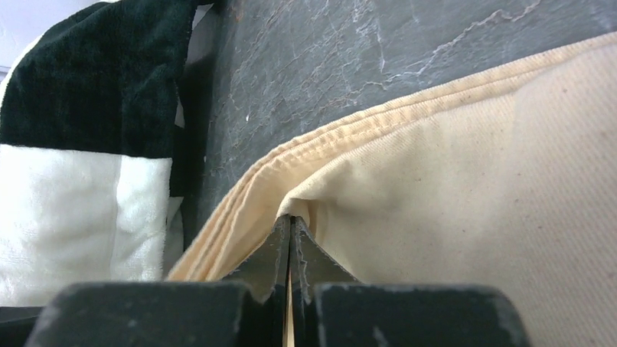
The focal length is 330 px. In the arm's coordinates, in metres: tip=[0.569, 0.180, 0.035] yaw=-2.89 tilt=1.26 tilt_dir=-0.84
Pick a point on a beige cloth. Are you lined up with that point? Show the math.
Beige cloth: pixel (449, 188)
Going straight down, the gripper lands at: (325, 222)
Error right in the picture ≈ 0.067 m
Error up in the picture ≈ 0.011 m
Picture right, in the arm's axes = (cos(yaw), sin(yaw)) = (cos(-2.89), sin(-2.89)) = (-0.969, -0.249)
Picture up, in the arm's axes = (-sin(yaw), cos(yaw)) = (0.249, -0.969)
Move = error right × picture right + error up × picture up = 0.067 × (-0.969, -0.249) + 0.011 × (0.249, -0.969) = (-0.062, -0.027) m
Goal = tip + move = (0.569, 0.180) + (-0.062, -0.027) = (0.507, 0.153) m
Distance to move = √((-0.062)² + (-0.027)²) = 0.068 m
Lined up (within 0.02 m)? 0.068 ≥ 0.02, so no
